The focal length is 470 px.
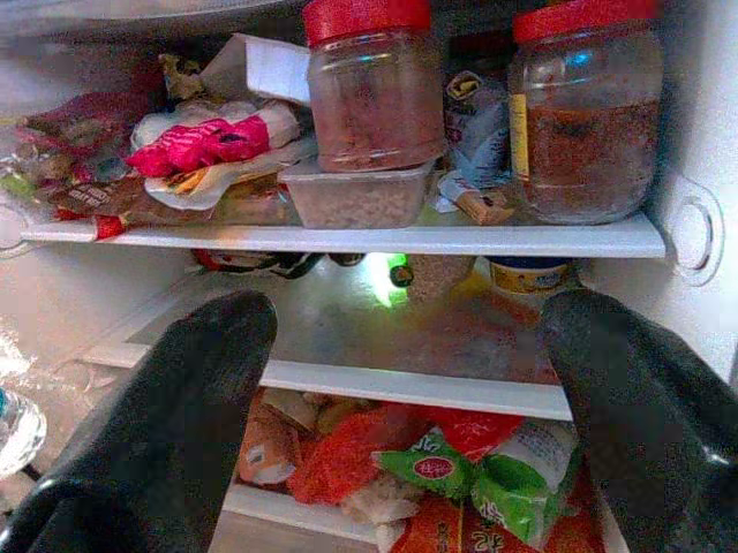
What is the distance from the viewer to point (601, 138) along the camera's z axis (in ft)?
0.919

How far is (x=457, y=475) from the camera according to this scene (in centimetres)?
47.5

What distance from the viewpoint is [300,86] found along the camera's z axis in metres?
0.386

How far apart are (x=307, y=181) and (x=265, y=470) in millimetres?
401

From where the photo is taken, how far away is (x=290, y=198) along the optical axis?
1.251 feet

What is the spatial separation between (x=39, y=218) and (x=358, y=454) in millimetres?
399

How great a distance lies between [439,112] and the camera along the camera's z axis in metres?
0.326

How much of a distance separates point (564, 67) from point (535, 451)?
355 millimetres

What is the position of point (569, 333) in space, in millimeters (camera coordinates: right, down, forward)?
(38, 13, 91)

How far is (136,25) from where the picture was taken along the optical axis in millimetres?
388

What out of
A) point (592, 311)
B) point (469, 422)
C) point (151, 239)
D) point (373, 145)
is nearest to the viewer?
point (592, 311)

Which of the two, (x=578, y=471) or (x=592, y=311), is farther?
(x=578, y=471)

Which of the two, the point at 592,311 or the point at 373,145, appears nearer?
the point at 592,311

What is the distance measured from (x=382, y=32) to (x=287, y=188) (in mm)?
143

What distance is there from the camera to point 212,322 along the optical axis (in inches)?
3.06

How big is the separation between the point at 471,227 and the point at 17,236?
1.391 ft

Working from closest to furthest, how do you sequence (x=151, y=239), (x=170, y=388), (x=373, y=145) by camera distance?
(x=170, y=388) < (x=373, y=145) < (x=151, y=239)

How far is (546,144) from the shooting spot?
29.7 centimetres

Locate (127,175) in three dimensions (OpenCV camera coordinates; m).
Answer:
(-0.219, -0.082, 0.420)

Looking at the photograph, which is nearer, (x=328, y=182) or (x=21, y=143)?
(x=328, y=182)

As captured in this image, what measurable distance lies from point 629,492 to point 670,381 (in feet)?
0.073

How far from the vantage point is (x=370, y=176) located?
32.8 cm

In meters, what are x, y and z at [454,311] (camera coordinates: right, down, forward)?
(0.096, 0.051, 0.545)
